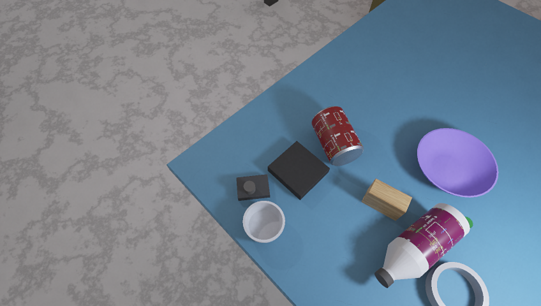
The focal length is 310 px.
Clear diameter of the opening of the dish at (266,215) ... 70 millimeters
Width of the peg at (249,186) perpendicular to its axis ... 23 millimeters
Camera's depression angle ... 61 degrees
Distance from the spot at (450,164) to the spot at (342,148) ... 255 millimeters
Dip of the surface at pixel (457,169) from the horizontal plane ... 0 degrees
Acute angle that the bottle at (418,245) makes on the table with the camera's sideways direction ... 36 degrees
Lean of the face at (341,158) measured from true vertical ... 0 degrees
